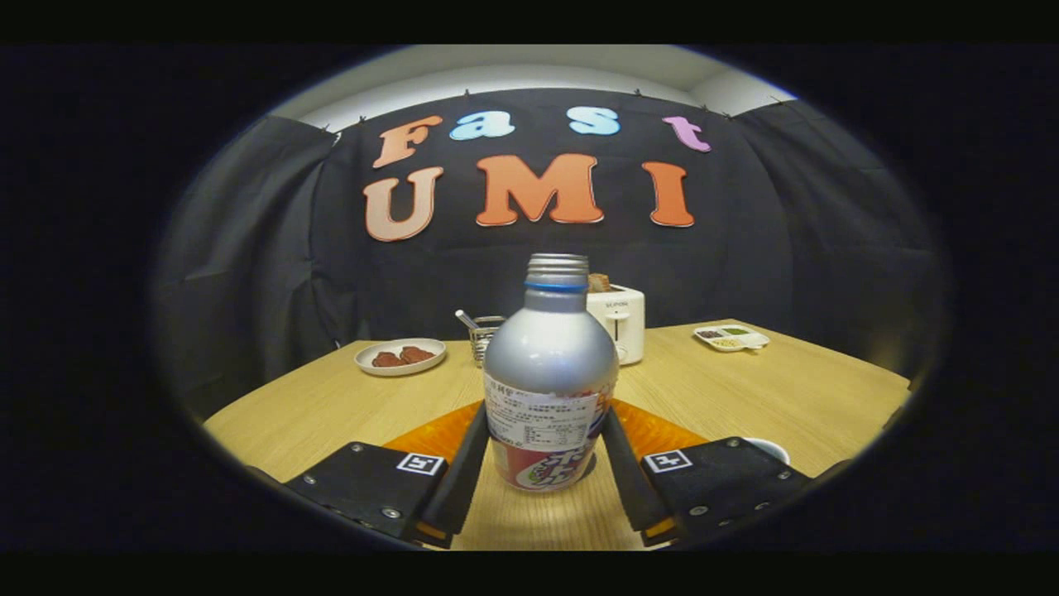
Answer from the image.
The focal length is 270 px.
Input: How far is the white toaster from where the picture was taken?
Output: 45.0 centimeters
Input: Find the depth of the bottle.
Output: 10.0 centimeters
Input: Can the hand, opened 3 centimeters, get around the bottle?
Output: nope
